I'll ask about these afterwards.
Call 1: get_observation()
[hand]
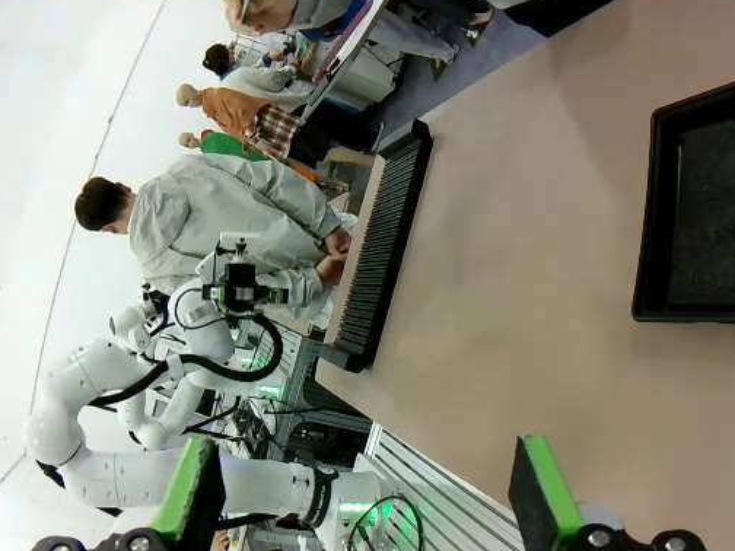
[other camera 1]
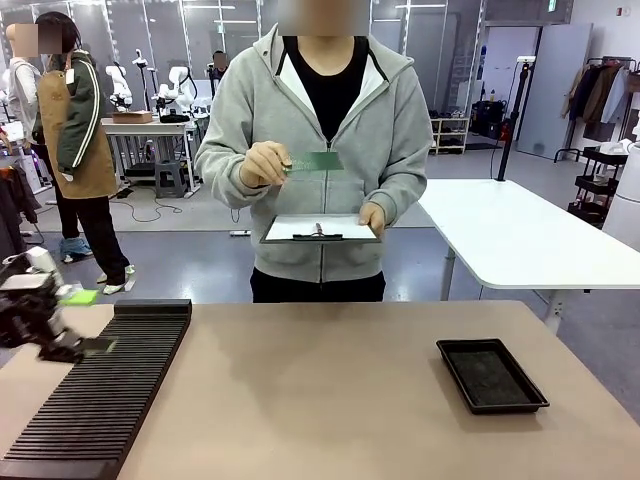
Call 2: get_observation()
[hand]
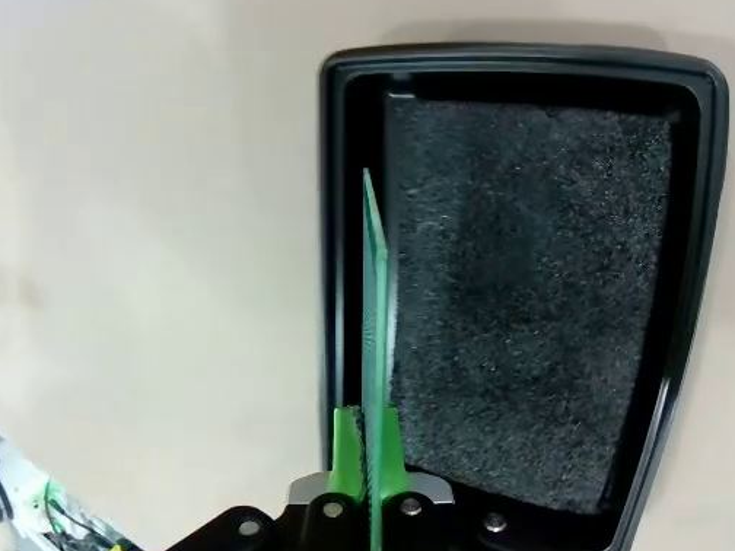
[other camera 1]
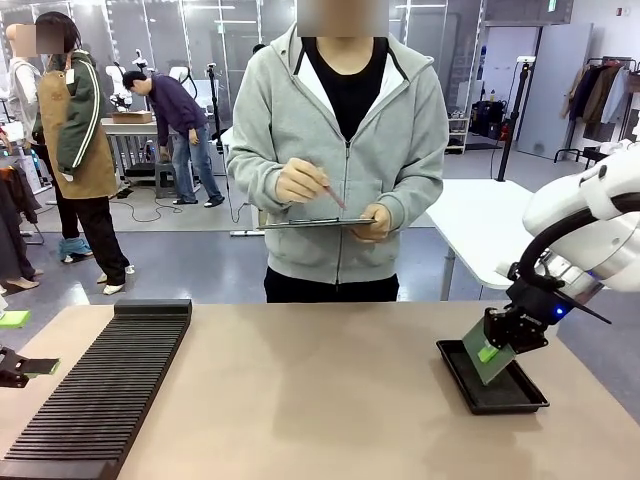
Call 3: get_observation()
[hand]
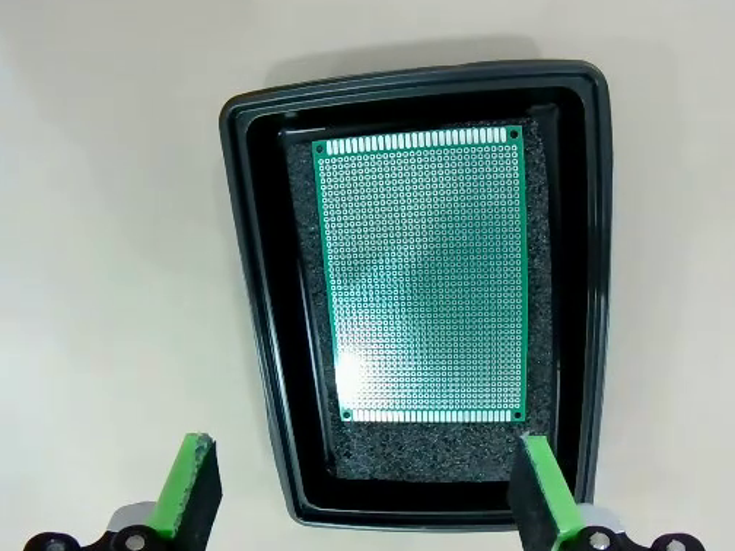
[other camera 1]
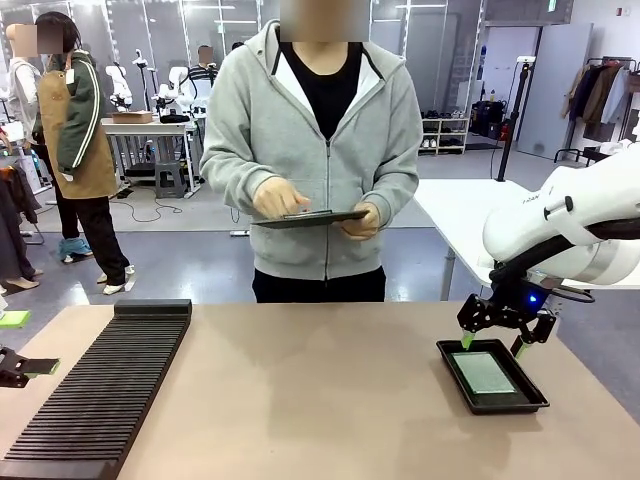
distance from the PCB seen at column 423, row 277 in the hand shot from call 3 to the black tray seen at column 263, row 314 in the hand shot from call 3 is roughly 64 millimeters
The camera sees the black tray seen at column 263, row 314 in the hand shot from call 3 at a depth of 201 millimeters.
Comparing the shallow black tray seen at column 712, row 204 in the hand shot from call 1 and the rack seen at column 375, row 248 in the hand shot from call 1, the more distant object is the rack.
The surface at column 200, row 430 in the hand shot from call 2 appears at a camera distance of 309 millimeters.
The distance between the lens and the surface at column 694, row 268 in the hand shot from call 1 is 350 millimeters.
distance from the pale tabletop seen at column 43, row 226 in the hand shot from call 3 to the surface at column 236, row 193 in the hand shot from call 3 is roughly 139 millimeters
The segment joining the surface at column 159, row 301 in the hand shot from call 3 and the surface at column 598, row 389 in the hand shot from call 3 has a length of 201 millimeters.
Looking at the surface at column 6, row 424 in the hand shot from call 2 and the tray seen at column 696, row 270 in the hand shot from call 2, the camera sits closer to the tray seen at column 696, row 270 in the hand shot from call 2.
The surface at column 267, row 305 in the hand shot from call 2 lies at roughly 258 millimeters from the camera.
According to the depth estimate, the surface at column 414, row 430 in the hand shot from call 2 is 219 millimeters from the camera.
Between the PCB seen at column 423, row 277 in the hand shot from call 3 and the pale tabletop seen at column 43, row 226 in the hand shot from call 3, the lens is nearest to the PCB.
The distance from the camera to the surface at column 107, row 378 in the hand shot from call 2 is 351 millimeters.
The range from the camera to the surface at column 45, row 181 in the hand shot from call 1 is 4347 millimeters.
